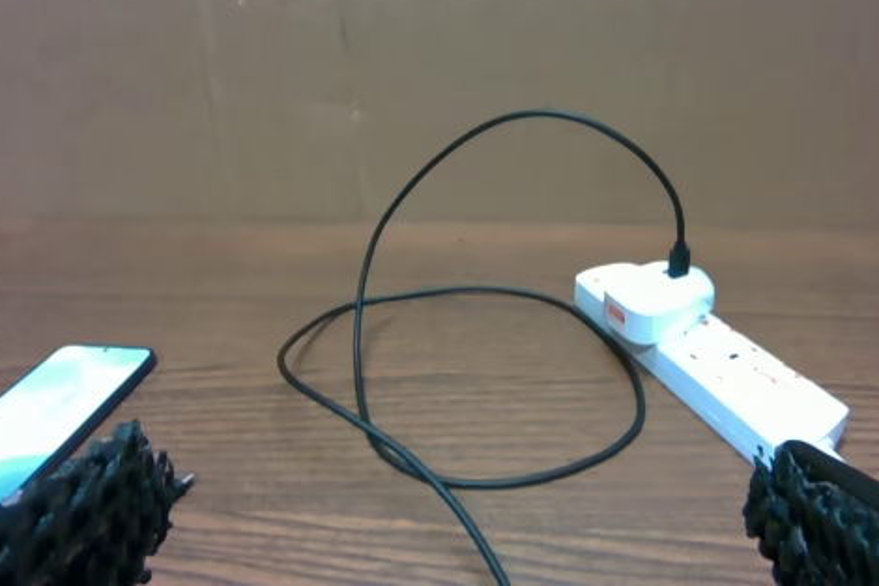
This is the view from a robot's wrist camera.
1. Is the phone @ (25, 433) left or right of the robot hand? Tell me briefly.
I'm going with left.
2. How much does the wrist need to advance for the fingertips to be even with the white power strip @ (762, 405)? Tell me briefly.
The white power strip @ (762, 405): 7.7in.
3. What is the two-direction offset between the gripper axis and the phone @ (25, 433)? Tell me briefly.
Shift 10.5in left and 6.9in down.
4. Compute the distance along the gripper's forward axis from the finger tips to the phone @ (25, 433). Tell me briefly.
Around 8.0in to go.
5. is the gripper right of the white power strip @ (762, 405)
No
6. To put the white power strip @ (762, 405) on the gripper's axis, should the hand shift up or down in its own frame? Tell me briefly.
Go down.
